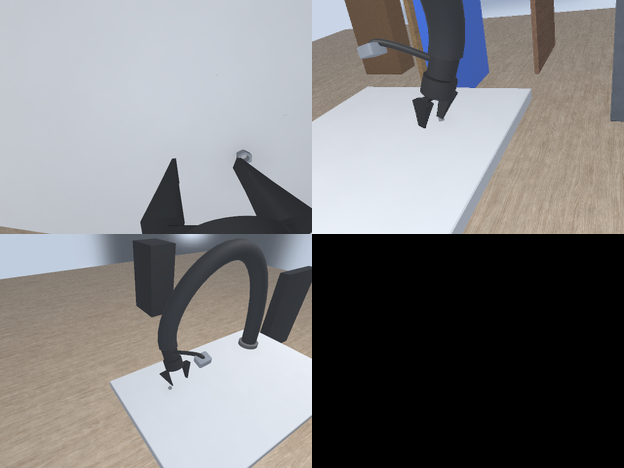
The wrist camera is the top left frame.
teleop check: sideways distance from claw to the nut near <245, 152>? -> right 4.2 cm
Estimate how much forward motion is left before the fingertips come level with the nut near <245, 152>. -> approximately 0.6 cm
